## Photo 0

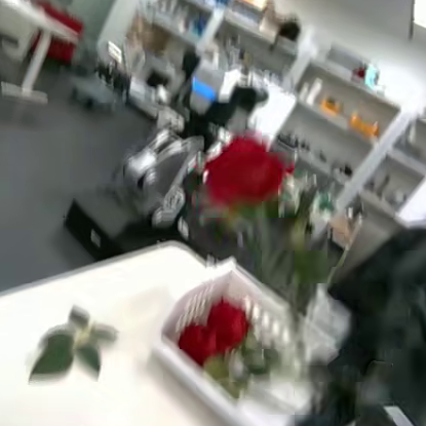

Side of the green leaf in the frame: left.
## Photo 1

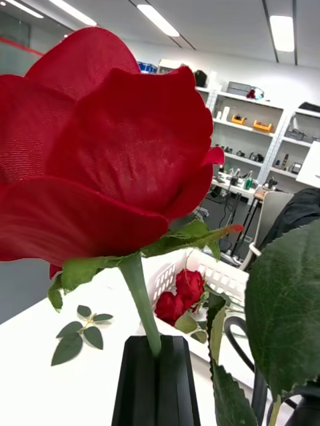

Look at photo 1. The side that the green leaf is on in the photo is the left.
